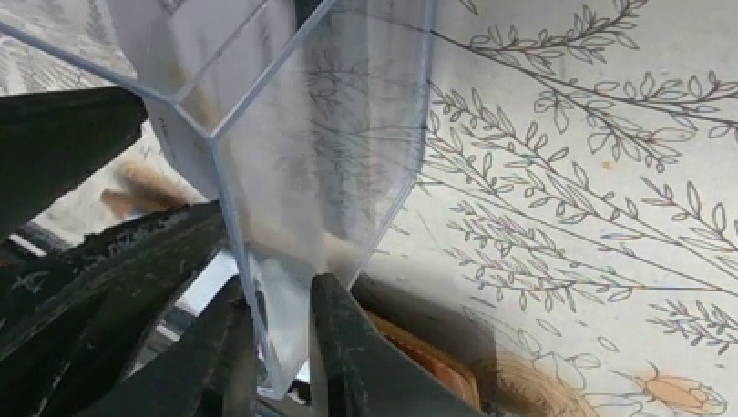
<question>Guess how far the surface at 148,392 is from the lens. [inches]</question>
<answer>Estimated at 3 in.</answer>
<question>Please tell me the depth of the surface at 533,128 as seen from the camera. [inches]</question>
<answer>Close to 6 in.</answer>
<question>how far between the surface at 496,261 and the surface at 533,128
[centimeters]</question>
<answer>That's roughly 5 cm.</answer>
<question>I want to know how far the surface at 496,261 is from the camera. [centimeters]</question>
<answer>20 cm from the camera.</answer>
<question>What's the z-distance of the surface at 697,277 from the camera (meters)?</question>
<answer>The camera is 0.17 m from the surface at 697,277.</answer>
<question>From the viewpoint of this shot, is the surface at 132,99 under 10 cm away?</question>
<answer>no</answer>
